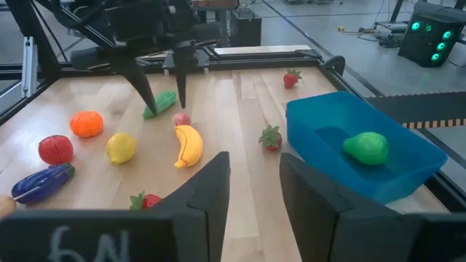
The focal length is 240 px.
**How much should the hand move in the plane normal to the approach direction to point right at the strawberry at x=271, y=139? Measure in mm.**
51 millimeters right, then 93 millimeters down

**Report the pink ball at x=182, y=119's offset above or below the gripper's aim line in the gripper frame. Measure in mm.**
78 millimeters down

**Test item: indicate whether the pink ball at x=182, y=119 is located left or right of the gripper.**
left

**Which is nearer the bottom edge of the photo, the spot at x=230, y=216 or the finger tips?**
the spot at x=230, y=216

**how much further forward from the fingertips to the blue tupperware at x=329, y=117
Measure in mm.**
315 millimeters

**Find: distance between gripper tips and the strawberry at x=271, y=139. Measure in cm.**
27.8 centimeters

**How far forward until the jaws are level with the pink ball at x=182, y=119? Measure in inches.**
12.3 inches

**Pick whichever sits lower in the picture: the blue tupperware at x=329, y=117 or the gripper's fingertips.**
the gripper's fingertips

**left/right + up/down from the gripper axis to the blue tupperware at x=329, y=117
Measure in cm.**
16.5 centimeters right, then 7.4 centimeters down

